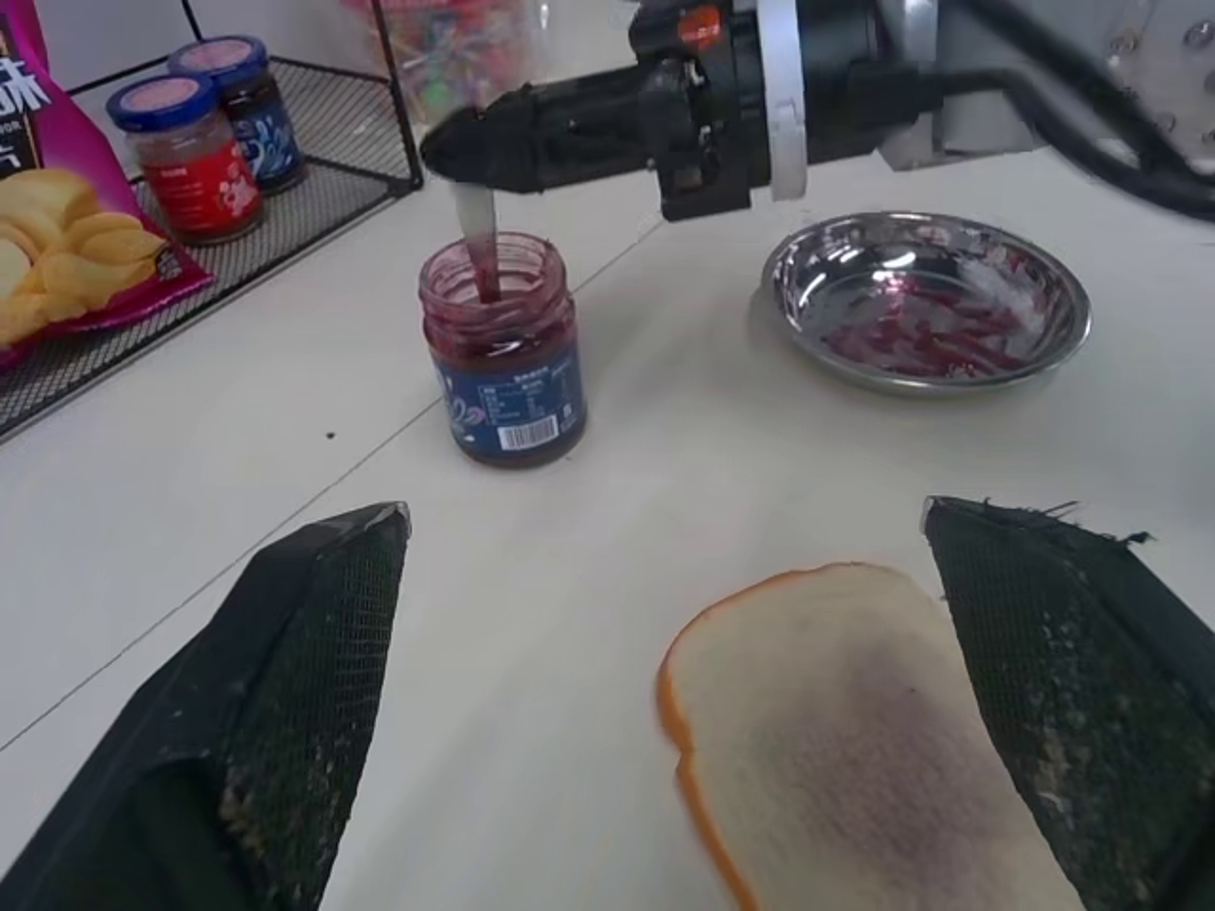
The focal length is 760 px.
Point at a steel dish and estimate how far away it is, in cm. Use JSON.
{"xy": [929, 297], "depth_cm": 36.3}
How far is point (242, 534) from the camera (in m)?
0.306
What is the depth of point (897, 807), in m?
0.204
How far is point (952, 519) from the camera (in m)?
0.091
